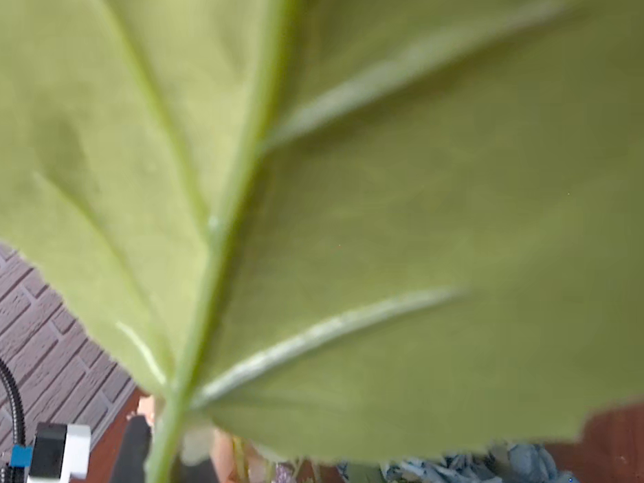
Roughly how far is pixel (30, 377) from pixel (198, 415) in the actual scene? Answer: about 89.7 cm
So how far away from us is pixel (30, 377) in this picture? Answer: about 78.0 cm
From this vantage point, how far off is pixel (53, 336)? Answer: about 82.4 cm
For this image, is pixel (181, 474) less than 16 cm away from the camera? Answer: yes
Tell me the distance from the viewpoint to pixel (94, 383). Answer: about 89.1 cm
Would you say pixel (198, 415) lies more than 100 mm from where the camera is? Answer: no
